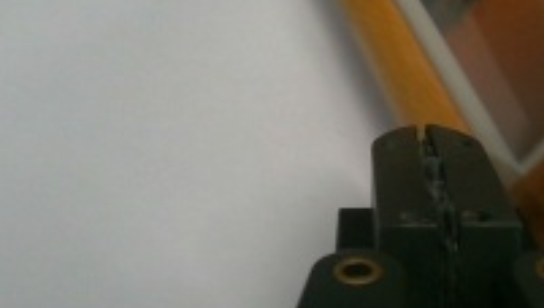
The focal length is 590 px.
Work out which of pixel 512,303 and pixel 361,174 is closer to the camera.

pixel 512,303

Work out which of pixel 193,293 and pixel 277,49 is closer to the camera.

pixel 193,293

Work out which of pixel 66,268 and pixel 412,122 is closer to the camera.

pixel 412,122

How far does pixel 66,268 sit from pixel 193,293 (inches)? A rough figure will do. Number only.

1

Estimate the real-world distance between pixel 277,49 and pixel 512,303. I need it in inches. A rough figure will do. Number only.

4

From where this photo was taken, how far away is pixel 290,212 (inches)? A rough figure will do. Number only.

5

